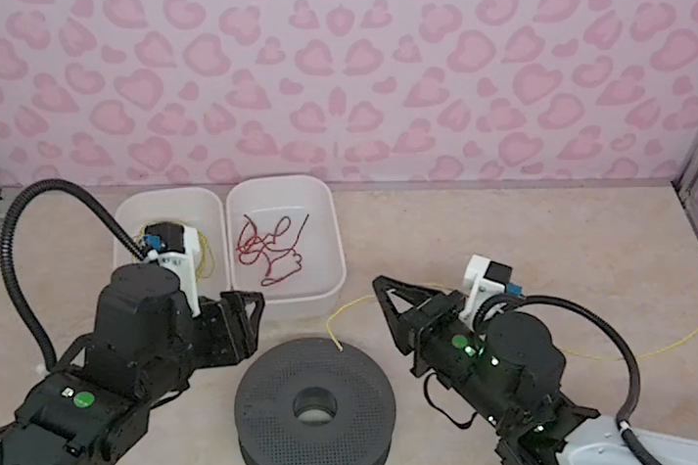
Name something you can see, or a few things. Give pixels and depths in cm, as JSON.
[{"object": "dark grey cable spool", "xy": [327, 451], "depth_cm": 86.3}, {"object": "red cable", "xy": [252, 244], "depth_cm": 114.4}]
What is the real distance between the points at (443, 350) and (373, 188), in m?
0.54
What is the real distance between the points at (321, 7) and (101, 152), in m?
0.45
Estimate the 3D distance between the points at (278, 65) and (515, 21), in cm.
34.4
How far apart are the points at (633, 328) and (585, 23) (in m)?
0.44
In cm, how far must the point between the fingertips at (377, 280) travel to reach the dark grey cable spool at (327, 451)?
21.5
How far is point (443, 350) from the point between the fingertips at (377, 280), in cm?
12.3
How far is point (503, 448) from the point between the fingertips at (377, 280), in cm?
22.9
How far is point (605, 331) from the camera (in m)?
0.80
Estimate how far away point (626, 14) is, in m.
1.02
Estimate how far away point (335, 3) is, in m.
1.02
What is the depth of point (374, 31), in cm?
105.1
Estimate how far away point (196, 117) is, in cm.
116.0
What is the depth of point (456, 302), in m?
0.73
